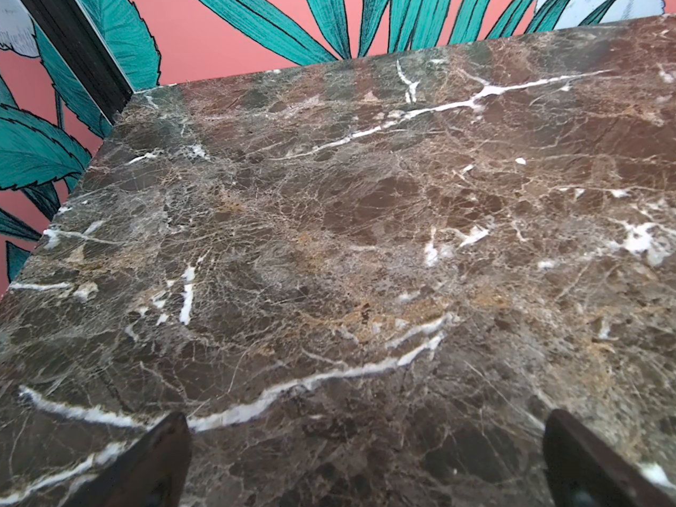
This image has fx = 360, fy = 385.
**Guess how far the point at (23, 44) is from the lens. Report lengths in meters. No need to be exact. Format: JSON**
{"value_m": 0.34}

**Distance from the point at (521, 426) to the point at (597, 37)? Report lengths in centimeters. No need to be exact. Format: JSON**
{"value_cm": 35}

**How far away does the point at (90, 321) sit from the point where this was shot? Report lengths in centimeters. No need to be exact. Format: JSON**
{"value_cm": 23}

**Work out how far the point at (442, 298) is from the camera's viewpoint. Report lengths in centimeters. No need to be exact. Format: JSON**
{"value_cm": 19}

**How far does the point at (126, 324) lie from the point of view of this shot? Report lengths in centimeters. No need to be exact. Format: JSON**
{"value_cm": 23}

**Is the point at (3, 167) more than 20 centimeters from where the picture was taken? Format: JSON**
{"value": true}

